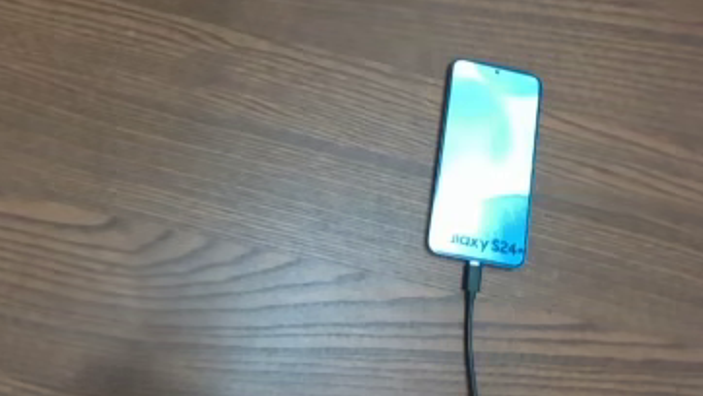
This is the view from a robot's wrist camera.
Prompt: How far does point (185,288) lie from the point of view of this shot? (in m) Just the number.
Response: 0.429

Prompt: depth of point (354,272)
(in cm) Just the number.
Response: 45.7

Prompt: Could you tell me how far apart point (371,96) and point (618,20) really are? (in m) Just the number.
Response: 0.233

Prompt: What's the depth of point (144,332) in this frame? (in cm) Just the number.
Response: 41.6

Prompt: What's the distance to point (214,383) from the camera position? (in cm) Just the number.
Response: 41.9

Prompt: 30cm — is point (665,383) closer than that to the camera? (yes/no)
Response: no

